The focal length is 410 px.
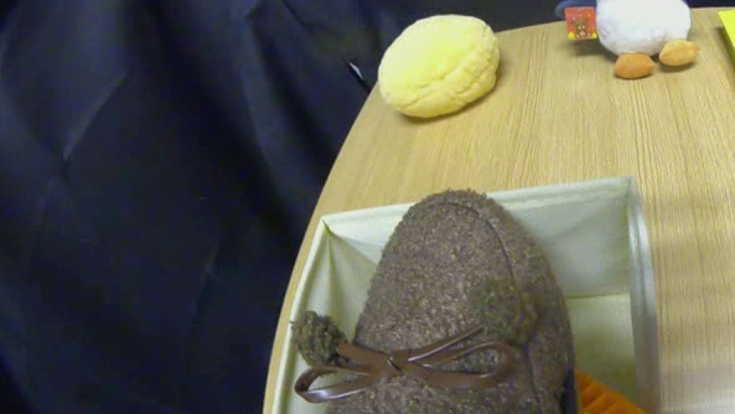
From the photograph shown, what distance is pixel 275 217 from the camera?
3.092 feet

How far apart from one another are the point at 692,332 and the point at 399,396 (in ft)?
0.813

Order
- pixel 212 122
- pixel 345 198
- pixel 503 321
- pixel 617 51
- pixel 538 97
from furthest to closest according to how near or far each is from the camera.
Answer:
1. pixel 212 122
2. pixel 345 198
3. pixel 538 97
4. pixel 617 51
5. pixel 503 321

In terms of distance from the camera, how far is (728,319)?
7.79 inches

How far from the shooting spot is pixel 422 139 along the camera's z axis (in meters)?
0.514

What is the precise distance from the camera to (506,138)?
43.6 centimetres

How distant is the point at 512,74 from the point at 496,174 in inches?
7.57

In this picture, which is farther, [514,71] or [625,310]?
[514,71]

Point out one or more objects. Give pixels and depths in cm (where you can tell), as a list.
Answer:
- open cream storage box (610, 227): 17.4 cm
- brown fuzzy shoe (456, 308)

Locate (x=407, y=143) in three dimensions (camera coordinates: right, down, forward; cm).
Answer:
(4.9, -9.4, 52.6)

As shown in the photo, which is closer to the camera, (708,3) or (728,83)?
(728,83)

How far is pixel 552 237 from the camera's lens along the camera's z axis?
0.193 meters

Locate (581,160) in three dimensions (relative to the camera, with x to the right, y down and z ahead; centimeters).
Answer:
(21.0, -5.5, 36.0)

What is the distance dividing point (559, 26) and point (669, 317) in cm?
50.3

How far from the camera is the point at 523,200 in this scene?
178 millimetres

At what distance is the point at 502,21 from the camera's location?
2.256 feet

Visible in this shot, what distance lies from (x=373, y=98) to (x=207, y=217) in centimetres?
43.1

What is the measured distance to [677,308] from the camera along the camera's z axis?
23.0cm
